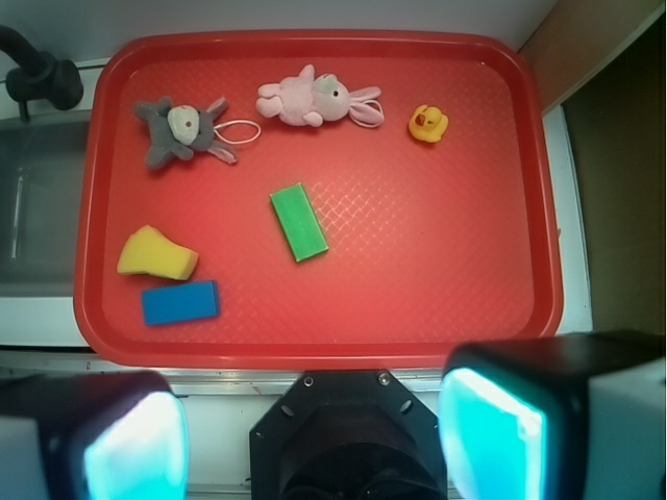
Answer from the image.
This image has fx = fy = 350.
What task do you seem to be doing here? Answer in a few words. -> Picking up small items from a tray
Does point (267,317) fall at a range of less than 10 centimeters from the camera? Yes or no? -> no
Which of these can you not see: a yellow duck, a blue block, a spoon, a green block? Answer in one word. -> Spoon
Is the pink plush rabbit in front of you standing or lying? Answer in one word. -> Lying
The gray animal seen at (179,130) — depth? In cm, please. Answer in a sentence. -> It's roughly 26.5 centimeters from the lens.
